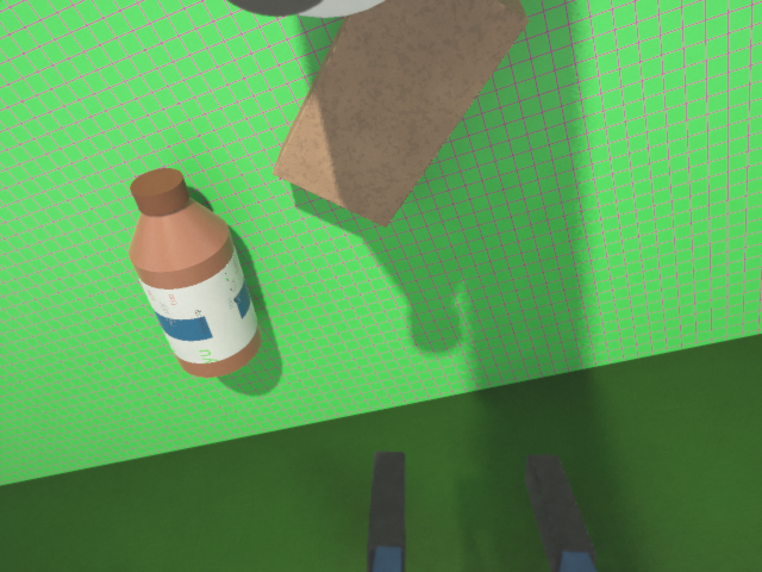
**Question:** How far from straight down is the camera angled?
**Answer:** 42 degrees

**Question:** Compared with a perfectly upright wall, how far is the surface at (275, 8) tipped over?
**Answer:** 90 degrees

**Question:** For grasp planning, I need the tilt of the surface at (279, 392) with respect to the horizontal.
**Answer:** 0 degrees

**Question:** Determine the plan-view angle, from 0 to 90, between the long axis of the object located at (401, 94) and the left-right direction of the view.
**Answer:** 61 degrees

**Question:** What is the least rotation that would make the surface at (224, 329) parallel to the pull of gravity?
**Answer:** 50 degrees

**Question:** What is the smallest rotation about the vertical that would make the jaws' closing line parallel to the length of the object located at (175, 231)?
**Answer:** 86 degrees

